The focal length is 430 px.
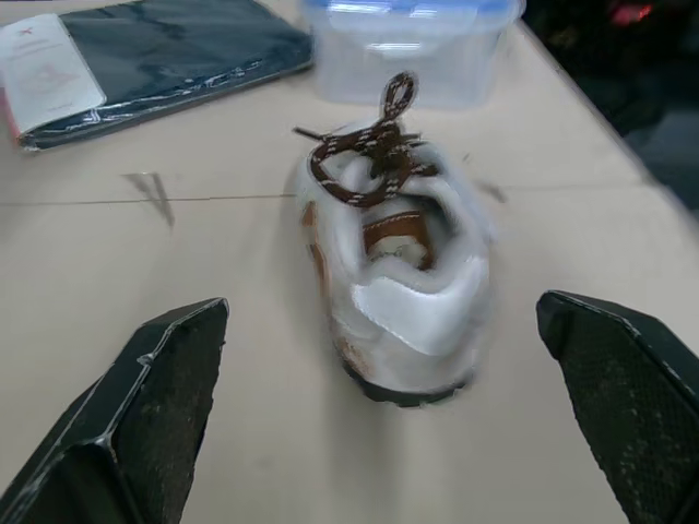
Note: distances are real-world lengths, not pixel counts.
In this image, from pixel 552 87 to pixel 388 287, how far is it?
33.0 cm

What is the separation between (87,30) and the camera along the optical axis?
367 millimetres

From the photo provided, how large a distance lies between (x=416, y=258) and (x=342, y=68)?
18.0cm

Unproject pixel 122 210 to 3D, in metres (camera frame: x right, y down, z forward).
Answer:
(-0.137, -0.032, 0.257)

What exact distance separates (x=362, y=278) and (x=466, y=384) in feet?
0.227

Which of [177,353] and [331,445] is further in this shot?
[331,445]

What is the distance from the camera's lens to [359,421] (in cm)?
16.2

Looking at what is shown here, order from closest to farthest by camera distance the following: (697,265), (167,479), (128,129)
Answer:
1. (167,479)
2. (697,265)
3. (128,129)

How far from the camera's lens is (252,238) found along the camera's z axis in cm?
23.7

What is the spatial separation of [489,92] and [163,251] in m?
0.293

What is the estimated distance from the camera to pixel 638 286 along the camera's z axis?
0.687 ft

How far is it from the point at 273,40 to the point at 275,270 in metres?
0.242

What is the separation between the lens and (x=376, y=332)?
0.142 m

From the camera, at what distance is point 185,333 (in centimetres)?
7.9

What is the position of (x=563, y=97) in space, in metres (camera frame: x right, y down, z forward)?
(0.181, -0.140, 0.357)

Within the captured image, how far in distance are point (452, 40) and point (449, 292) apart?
0.204 m

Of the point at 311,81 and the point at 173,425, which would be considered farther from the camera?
the point at 311,81

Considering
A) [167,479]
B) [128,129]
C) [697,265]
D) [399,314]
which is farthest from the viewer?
[128,129]

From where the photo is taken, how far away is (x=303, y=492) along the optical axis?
5.67 inches

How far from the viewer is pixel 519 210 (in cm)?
25.5

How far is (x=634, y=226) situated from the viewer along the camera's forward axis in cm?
24.3

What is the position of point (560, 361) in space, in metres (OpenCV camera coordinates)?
(0.047, 0.022, 0.095)
